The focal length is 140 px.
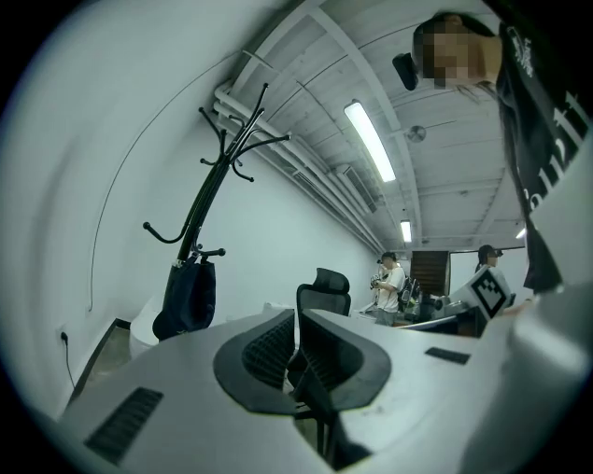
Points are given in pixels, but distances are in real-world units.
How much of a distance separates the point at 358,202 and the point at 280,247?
1.81 m

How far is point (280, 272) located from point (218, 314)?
1.02m

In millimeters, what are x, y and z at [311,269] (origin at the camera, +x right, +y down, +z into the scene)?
(271, 585, 2505)

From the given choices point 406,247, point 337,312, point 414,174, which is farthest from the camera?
point 406,247

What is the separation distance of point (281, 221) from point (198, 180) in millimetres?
1237

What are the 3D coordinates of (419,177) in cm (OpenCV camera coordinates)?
(203.9, -99.2, 179.8)

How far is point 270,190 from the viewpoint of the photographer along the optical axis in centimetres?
200.3

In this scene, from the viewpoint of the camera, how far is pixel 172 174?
45.46 inches

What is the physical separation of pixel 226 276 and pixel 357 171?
8.342 ft

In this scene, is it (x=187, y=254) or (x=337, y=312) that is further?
(x=337, y=312)

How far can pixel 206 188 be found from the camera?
412 mm

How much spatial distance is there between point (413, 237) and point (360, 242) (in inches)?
63.41

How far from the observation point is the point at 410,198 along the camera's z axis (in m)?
2.29

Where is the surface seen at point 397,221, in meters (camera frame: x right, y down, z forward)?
(2.576, -0.400, 3.151)

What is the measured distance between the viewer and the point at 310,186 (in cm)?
244.8

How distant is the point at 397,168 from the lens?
71.57 inches

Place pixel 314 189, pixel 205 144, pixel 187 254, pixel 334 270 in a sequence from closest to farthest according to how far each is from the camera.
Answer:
1. pixel 187 254
2. pixel 205 144
3. pixel 314 189
4. pixel 334 270

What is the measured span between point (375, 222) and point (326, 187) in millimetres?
2003

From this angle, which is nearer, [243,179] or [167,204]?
[167,204]

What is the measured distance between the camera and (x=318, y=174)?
6.652 feet

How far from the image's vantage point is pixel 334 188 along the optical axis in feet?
7.54

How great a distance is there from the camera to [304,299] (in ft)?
3.00

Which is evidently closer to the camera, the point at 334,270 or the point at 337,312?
the point at 337,312
